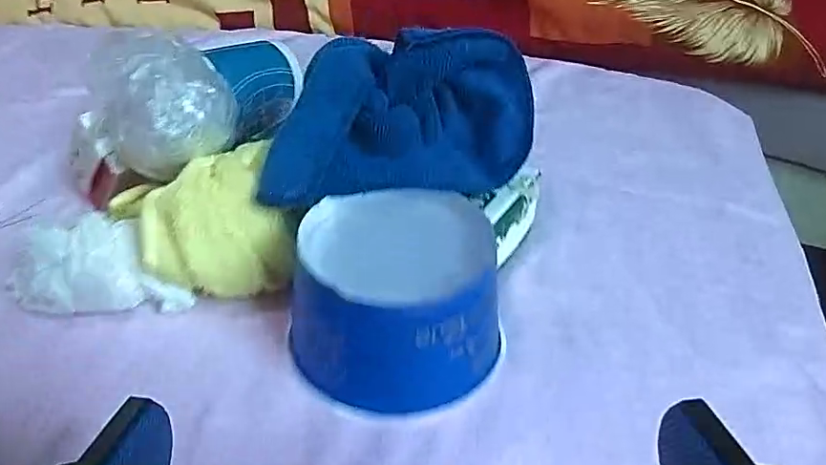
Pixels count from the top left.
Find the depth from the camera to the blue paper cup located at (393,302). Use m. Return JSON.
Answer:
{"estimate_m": 0.173}
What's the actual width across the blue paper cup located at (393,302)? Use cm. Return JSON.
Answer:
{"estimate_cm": 6.9}
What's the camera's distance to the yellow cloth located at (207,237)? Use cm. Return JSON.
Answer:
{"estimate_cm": 21.3}
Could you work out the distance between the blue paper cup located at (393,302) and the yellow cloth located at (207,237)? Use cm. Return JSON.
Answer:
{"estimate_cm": 8.5}
